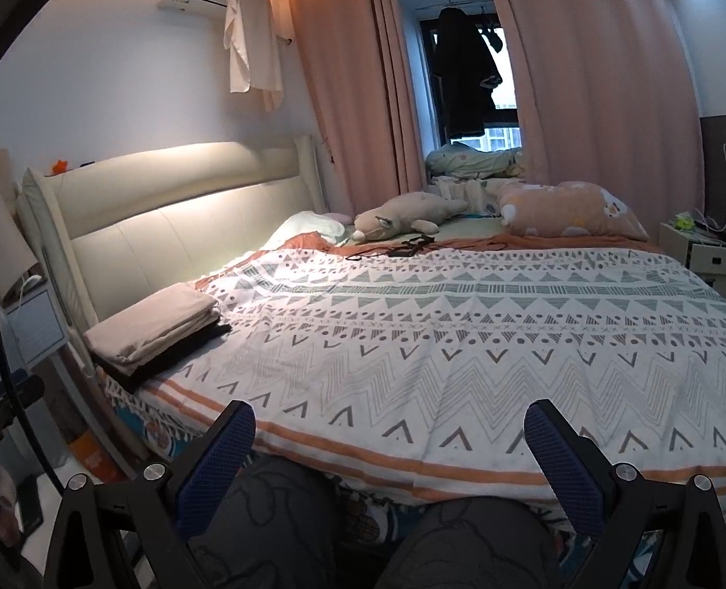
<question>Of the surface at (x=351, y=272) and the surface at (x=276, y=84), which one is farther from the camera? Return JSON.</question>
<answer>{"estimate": "surface at (x=276, y=84)"}</answer>
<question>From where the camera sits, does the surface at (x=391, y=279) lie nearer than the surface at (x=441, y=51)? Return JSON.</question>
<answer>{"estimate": true}</answer>
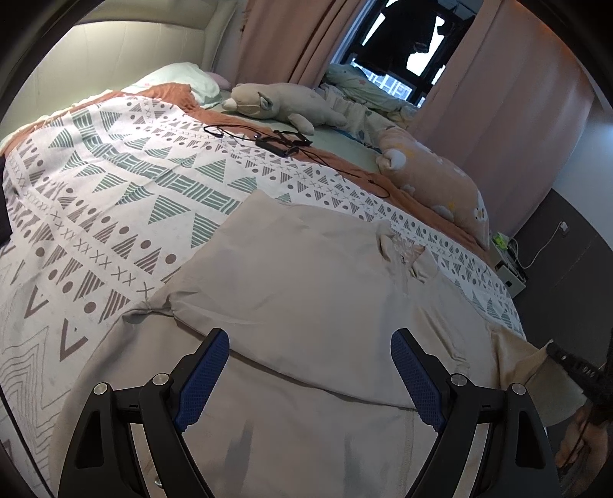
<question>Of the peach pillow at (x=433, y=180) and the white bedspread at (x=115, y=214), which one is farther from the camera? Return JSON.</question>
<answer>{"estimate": "peach pillow"}</answer>
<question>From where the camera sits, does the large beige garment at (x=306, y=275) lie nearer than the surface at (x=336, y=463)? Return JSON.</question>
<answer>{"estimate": false}</answer>
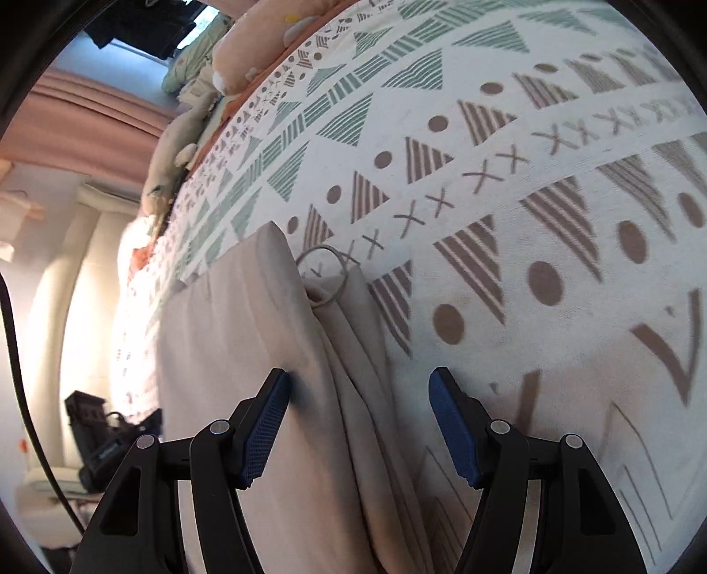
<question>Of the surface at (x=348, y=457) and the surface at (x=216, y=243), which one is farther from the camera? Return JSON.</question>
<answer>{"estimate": "surface at (x=216, y=243)"}</answer>
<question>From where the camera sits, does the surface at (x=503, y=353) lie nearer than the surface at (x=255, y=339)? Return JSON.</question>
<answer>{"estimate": true}</answer>
